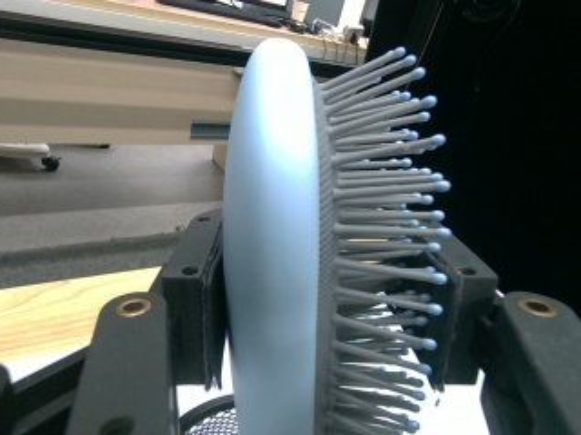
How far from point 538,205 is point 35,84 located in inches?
56.57

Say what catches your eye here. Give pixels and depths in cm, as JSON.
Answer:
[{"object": "pale blue hairbrush", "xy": [276, 236], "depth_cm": 7.1}]

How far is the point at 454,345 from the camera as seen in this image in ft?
0.272

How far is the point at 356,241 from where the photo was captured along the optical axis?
8.4 cm

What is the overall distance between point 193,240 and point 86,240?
1388mm

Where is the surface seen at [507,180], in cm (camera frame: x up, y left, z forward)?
(11.2, -64.8, 120.9)

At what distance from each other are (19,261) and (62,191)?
0.435m

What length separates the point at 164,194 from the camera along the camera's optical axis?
5.470 feet

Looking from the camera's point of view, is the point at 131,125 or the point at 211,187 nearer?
the point at 131,125

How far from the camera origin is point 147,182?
5.647ft

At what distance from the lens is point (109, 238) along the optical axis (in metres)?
1.340

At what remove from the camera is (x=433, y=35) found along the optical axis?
1178mm

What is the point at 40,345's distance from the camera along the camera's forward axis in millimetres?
278

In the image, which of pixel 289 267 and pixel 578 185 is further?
pixel 578 185

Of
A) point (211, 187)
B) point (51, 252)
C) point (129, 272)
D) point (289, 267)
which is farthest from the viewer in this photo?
point (211, 187)

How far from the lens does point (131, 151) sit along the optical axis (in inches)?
76.54

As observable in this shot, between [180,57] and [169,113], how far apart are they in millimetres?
444

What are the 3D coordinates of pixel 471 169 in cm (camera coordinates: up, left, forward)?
(15.7, -58.6, 130.9)
